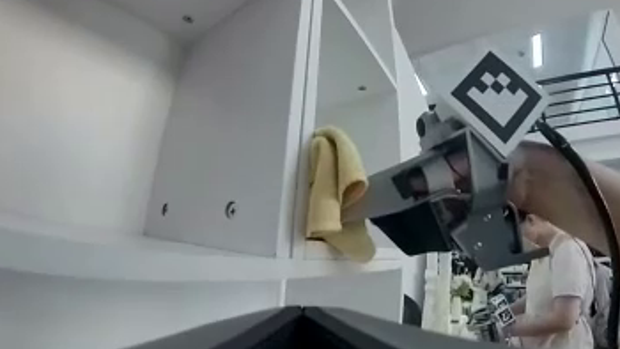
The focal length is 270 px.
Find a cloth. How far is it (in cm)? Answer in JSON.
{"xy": [339, 190], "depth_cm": 18.2}
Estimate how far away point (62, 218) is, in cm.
25.0
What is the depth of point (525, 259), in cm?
16.3
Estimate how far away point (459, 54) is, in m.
3.56
